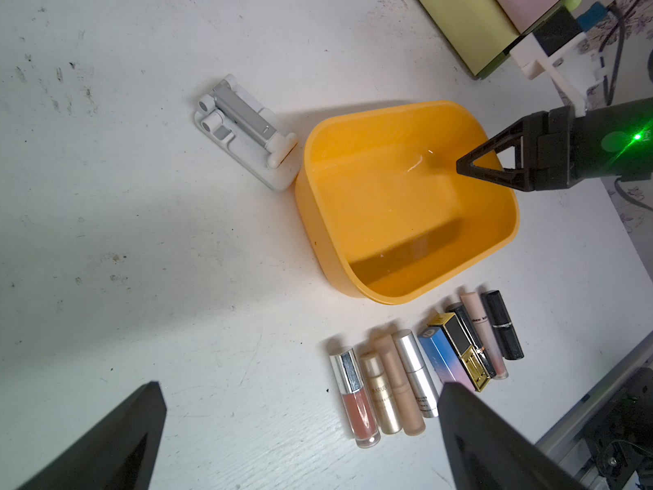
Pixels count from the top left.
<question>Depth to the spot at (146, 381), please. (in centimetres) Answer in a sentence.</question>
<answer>The spot at (146, 381) lies at roughly 19.6 centimetres from the camera.</answer>
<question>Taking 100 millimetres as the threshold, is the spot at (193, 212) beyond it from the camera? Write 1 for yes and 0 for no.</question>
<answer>1</answer>
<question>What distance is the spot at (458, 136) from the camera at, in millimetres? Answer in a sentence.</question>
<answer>The distance from the camera to the spot at (458, 136) is 335 millimetres.</answer>
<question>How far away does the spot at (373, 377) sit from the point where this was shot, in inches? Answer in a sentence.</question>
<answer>In camera coordinates, the spot at (373, 377) has a depth of 10.1 inches.</answer>
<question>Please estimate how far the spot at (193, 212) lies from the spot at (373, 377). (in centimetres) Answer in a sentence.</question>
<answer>Measured in 3D, the distance from the spot at (193, 212) to the spot at (373, 377) is 21.5 centimetres.</answer>
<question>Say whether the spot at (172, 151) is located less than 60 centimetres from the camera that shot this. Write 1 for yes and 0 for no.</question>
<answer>1</answer>
